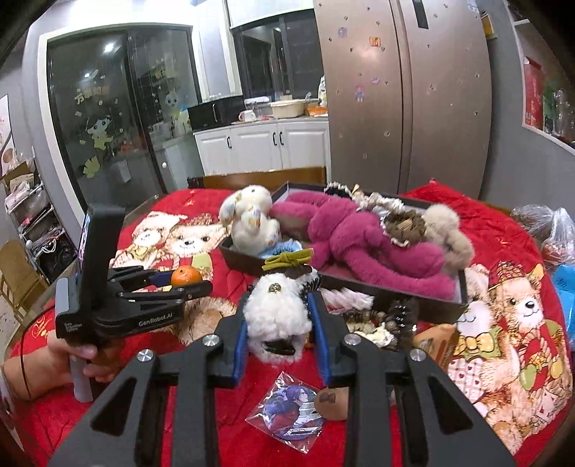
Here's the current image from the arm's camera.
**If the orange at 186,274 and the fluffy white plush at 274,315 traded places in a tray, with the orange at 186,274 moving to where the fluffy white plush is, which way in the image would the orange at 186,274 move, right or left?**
right

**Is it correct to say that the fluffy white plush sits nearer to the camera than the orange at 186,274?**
yes

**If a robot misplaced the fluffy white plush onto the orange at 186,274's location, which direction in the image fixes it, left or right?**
right

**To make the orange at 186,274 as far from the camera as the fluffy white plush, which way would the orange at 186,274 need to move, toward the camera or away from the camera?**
toward the camera

